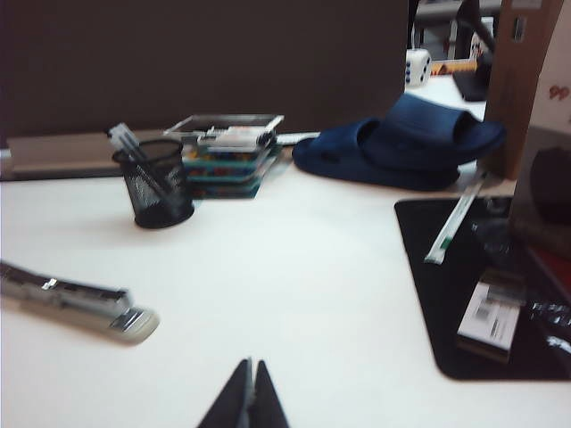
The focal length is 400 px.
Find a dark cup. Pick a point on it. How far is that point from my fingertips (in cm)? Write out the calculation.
Where the fingertips would meet: pixel (252, 370), depth ~ 9.6 cm
Dark cup: pixel (155, 180), depth ~ 52.7 cm
Ahead = object depth - fingertip depth = 52.7 - 9.6 = 43.1 cm
Right of the fingertips ~ -16.6 cm
Down from the fingertips ~ -7.9 cm
Straight-line distance = sqrt(ahead**2 + right**2 + down**2) = sqrt(43.1**2 + (-16.6)**2 + (-7.9)**2) = 46.9 cm
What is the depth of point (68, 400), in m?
0.319
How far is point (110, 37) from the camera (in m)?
0.728
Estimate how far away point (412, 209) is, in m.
0.526
